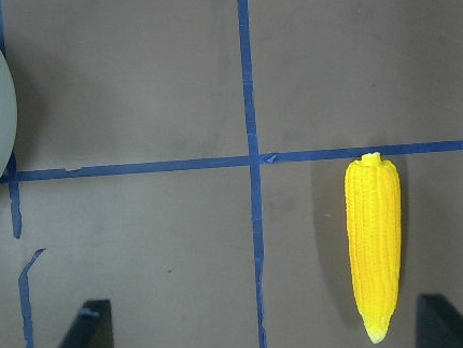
Operator: Which vertical edge of the frame is the closest one to the corn, right or left?
Robot: right
Operator: Would the corn have to move rightward in the picture to reach its centre?
Robot: no
